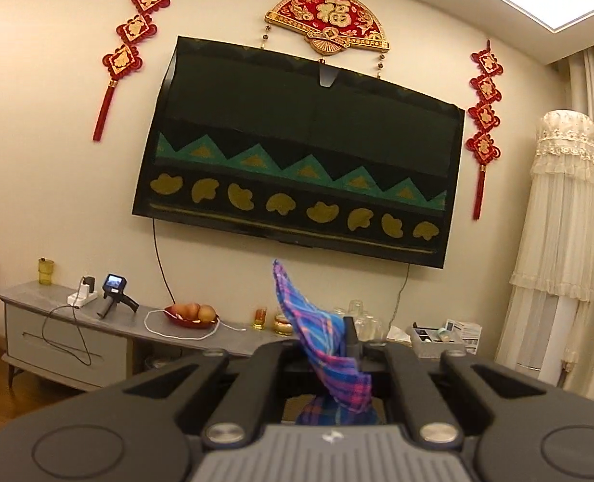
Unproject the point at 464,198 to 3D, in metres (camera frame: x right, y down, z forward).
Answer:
(0.775, -0.199, 1.532)

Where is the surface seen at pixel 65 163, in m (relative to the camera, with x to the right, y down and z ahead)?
(-1.015, -0.330, 1.293)

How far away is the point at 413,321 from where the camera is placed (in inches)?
60.13

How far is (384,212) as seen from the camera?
140.2 cm

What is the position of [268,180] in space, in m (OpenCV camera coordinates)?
(-0.108, -0.227, 1.343)

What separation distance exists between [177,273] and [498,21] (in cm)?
197.0

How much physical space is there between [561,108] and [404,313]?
156.9 cm

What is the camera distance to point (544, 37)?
134.1 cm

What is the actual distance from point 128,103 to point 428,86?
1.345 m

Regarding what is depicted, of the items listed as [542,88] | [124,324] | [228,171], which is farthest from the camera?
[542,88]

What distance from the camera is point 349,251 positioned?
1399 mm

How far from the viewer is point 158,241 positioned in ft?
4.493

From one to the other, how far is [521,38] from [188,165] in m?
1.817

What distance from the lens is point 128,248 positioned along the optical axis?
1353 mm

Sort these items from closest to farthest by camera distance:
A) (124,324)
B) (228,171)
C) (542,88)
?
(124,324)
(228,171)
(542,88)

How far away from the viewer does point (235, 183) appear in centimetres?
133.0

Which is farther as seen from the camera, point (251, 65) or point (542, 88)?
point (542, 88)

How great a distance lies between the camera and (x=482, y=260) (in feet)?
5.112

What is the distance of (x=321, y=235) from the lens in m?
1.381

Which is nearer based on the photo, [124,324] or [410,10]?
[124,324]

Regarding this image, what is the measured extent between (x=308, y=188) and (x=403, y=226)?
1.366ft

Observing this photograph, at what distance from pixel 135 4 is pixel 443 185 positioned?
5.465 feet
